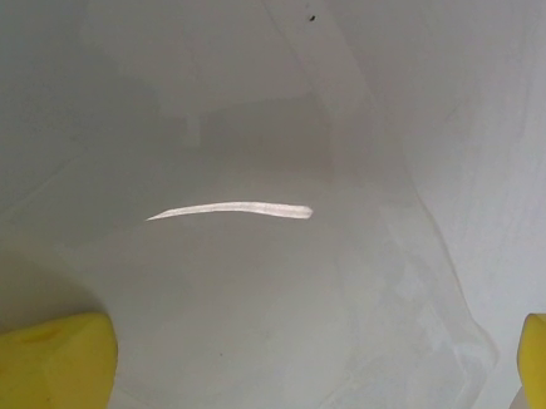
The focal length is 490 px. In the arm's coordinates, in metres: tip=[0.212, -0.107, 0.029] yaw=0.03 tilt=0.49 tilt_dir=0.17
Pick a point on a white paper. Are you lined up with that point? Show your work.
White paper: pixel (404, 43)
Going straight down, the gripper lands at: (273, 283)
Offset right in the picture ≈ 0.031 m
Offset up in the picture ≈ 0.050 m
Picture right, in the arm's axes = (cos(yaw), sin(yaw)) = (cos(0.03), sin(0.03)) = (1.000, 0.030)
Picture up, in the arm's axes = (-sin(yaw), cos(yaw)) = (-0.030, 1.000)
Move = offset right · picture right + offset up · picture up = 0.031 · (1.000, 0.030) + 0.050 · (-0.030, 1.000) = (0.029, 0.051) m
Target = tip + move = (0.212, -0.107) + (0.029, 0.051) = (0.241, -0.056) m
Distance to move = √(0.029² + 0.051²) = 0.059 m
Lined up (within 0.02 m)? 0.059 ≥ 0.02, so no
